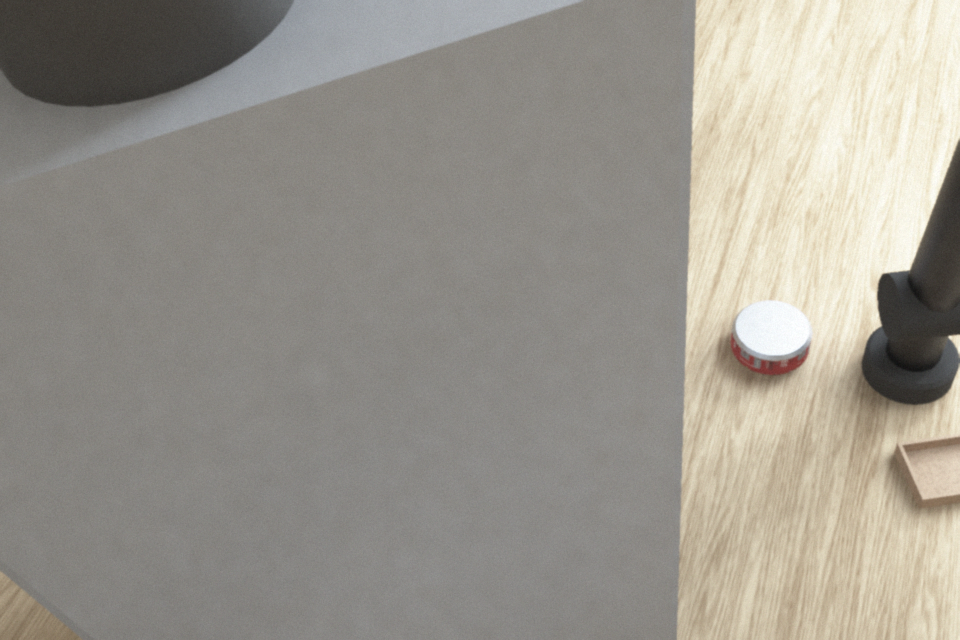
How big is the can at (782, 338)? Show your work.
Actual size ≈ 8.4 cm
Endpoints: (731, 338), (811, 338)
Apparent size = 811 - 731 = 80 px
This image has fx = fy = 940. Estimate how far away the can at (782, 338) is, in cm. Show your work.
Distance = focal length * actual size / apparent size = 940 * 8.4 / 80 = 98.7 cm
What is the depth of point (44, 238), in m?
0.305
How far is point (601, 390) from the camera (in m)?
0.467
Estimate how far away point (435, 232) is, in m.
0.357
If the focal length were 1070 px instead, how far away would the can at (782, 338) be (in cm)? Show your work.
Distance = focal length * actual size / apparent size = 1070 * 8.4 / 80 = 112.3 cm
